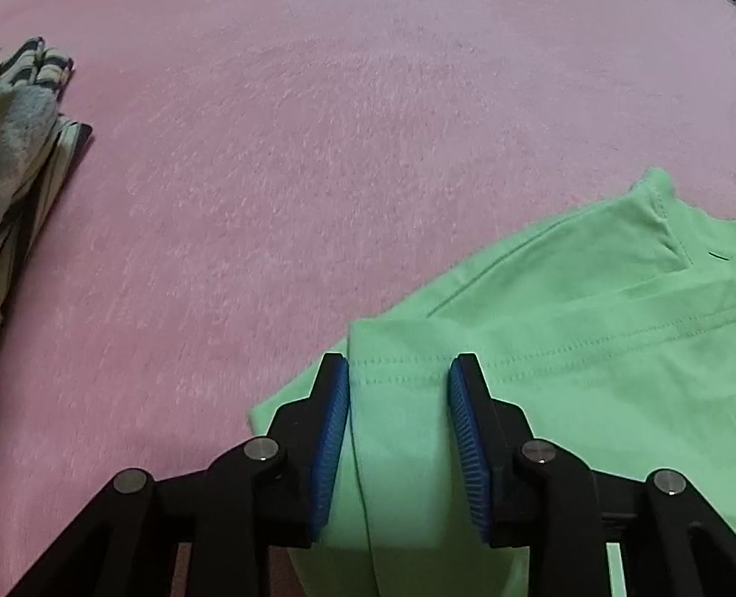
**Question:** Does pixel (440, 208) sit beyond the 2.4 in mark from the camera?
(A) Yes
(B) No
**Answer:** A

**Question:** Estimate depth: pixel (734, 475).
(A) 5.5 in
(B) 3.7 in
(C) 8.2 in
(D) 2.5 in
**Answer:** B

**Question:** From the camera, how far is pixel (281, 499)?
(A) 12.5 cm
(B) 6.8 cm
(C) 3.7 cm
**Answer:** B

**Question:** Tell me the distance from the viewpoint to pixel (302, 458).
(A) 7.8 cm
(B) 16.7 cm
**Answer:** A

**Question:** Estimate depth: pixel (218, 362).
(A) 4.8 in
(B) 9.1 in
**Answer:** A

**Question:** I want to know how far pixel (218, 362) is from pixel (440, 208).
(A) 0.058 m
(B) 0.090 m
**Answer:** B

